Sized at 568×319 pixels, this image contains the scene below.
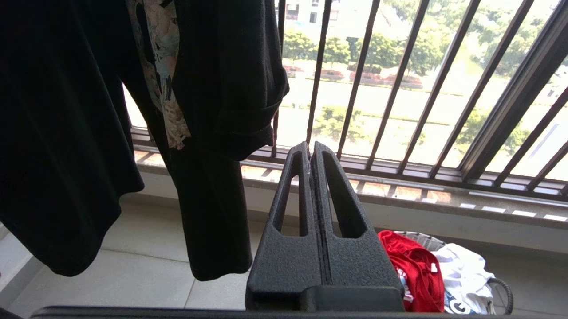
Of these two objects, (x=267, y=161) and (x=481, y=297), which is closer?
(x=481, y=297)

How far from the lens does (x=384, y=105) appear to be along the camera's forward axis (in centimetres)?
100.4

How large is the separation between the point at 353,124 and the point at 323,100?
153mm

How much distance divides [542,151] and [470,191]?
0.273 m

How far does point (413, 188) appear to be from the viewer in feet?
3.780

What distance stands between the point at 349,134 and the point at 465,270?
22.34 inches

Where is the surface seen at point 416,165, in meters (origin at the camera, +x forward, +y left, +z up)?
(1.168, -0.527, -0.015)

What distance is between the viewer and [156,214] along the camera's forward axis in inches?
50.43

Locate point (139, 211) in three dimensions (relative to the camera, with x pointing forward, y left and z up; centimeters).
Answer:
(128.6, 64.3, -22.1)

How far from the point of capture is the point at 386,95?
97.6 cm

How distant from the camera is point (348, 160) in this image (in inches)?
45.87

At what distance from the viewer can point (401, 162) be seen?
1.123m

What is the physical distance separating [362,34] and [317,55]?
0.471ft

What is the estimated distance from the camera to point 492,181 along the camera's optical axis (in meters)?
1.129

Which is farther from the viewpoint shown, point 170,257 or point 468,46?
point 170,257

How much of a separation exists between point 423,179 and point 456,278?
0.415 m

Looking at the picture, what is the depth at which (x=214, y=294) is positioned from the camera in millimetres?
1072

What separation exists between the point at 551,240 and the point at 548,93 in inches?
24.92

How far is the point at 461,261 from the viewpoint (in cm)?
83.8

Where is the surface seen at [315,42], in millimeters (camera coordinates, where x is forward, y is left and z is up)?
(889, -95, 362)
